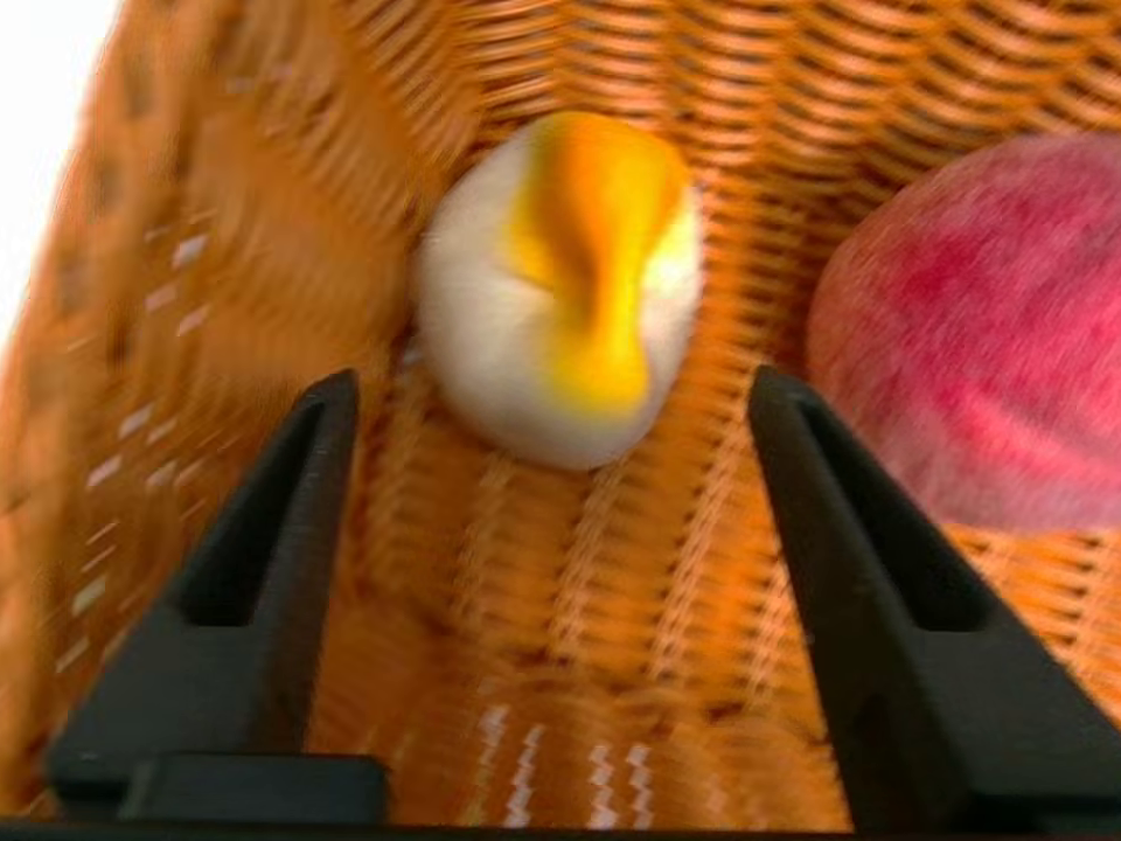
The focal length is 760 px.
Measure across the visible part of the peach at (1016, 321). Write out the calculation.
Real size ≈ 6.9 cm
Opposite edges: (1016, 139), (1016, 530)
Apparent size = 530 − 139 = 391 px
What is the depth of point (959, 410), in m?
0.12
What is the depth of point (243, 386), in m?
0.13
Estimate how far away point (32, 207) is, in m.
0.19
